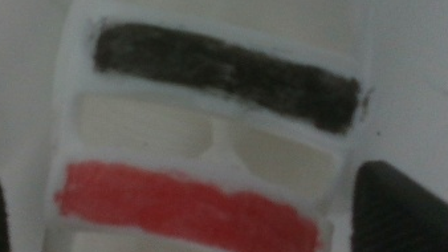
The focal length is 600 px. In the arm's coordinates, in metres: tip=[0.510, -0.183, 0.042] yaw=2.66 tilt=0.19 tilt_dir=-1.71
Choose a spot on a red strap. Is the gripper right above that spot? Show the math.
Red strap: pixel (190, 214)
Spot straight below the gripper: (182, 220)
Gap right in the picture ≈ 0.002 m
Gap up in the picture ≈ 0.016 m
Picture right, in the arm's axes = (cos(yaw), sin(yaw)) = (cos(2.66), sin(2.66)) = (-0.886, 0.463)
Picture up, in the arm's axes = (-sin(yaw), cos(yaw)) = (-0.463, -0.886)
Move = gap right · picture right + gap up · picture up = 0.002 · (-0.886, 0.463) + 0.016 · (-0.463, -0.886) = (-0.009, -0.013) m
New position = tip + move = (0.510, -0.183) + (-0.009, -0.013) = (0.501, -0.196) m
Distance to move = √((-0.009)² + (-0.013)²) = 0.016 m
Lined up (within 0.02 m)? 0.016 < 0.02, so yes
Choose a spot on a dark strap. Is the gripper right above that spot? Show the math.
Dark strap: pixel (228, 73)
Spot straight below the gripper: (182, 220)
Gap right in the picture ≈ 0.008 m
Gap up in the picture ≈ 0.034 m
Picture right, in the arm's axes = (cos(yaw), sin(yaw)) = (cos(2.66), sin(2.66)) = (-0.886, 0.463)
Picture up, in the arm's axes = (-sin(yaw), cos(yaw)) = (-0.463, -0.886)
Move = gap right · picture right + gap up · picture up = 0.008 · (-0.886, 0.463) + 0.034 · (-0.463, -0.886) = (-0.023, -0.026) m
New position = tip + move = (0.510, -0.183) + (-0.023, -0.026) = (0.487, -0.209) m
Distance to move = √((-0.023)² + (-0.026)²) = 0.035 m
Lined up (within 0.02 m)? 0.035 ≥ 0.02, so no
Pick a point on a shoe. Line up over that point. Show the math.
Shoe: pixel (216, 105)
Spot straight below the gripper: (182, 220)
Gap right in the picture ≈ 0.007 m
Gap up in the picture ≈ 0.030 m
Picture right, in the arm's axes = (cos(yaw), sin(yaw)) = (cos(2.66), sin(2.66)) = (-0.886, 0.463)
Picture up, in the arm's axes = (-sin(yaw), cos(yaw)) = (-0.463, -0.886)
Move = gap right · picture right + gap up · picture up = 0.007 · (-0.886, 0.463) + 0.030 · (-0.463, -0.886) = (-0.020, -0.023) m
New position = tip + move = (0.510, -0.183) + (-0.020, -0.023) = (0.490, -0.206) m
Distance to move = √((-0.020)² + (-0.023)²) = 0.030 m
Lined up to begin with (within 0.02 m)? 0.030 ≥ 0.02, so no
